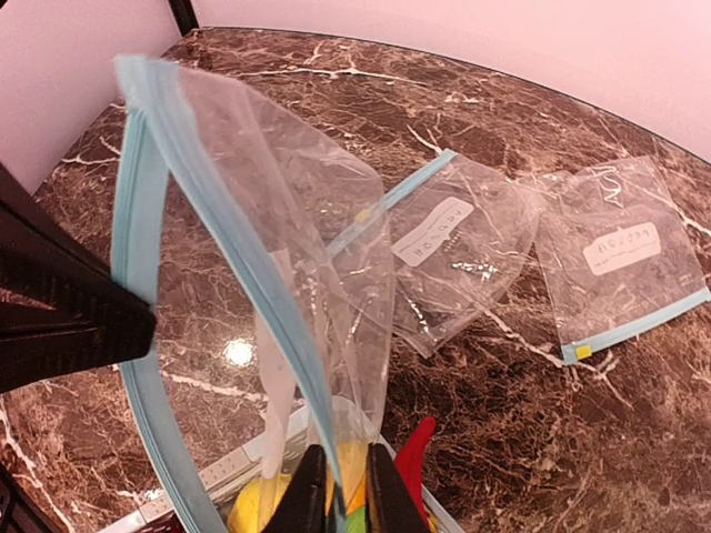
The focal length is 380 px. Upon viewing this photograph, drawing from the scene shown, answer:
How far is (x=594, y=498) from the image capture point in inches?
8.60

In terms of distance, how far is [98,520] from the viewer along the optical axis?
22.8cm

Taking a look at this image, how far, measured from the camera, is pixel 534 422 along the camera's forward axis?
25.4 cm

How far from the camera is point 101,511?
0.761ft

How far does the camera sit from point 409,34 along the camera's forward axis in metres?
0.488

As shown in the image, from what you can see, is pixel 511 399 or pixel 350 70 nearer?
pixel 511 399

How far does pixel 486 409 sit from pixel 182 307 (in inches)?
10.56

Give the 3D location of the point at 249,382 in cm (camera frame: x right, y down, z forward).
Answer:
(-7.6, 9.0, 28.5)

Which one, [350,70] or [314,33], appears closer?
[350,70]

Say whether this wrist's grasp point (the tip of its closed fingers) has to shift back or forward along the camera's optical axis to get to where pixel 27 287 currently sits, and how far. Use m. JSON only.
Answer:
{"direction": "back", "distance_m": 0.030}

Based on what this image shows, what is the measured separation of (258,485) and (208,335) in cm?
14.5

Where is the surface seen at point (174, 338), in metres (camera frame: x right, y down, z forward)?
(-0.148, 0.061, 0.305)

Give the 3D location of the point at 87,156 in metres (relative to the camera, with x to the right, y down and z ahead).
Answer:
(-0.361, -0.156, 0.433)

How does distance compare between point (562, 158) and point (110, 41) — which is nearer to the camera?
point (562, 158)

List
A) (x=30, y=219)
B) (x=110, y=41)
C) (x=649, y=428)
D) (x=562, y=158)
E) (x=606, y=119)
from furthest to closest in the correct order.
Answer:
(x=110, y=41)
(x=606, y=119)
(x=562, y=158)
(x=649, y=428)
(x=30, y=219)

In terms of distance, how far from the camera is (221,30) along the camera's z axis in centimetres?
55.6

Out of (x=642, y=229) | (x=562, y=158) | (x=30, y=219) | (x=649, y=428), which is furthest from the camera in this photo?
(x=562, y=158)

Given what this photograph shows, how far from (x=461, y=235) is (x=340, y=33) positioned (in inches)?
16.57

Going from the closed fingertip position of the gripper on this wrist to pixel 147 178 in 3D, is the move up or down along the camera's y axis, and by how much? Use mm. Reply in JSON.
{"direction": "up", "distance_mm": 72}

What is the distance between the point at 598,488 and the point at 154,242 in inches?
13.25

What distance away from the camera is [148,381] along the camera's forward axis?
0.095 m

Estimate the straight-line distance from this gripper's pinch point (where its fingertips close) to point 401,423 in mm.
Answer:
186

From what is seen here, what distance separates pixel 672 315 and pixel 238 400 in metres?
0.410

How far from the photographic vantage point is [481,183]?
341 millimetres

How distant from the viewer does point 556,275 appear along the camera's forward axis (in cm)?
30.5

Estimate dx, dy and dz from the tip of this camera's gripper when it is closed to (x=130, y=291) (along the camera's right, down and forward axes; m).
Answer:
(-0.055, -0.046, -0.007)

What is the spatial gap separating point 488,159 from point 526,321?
0.181 meters
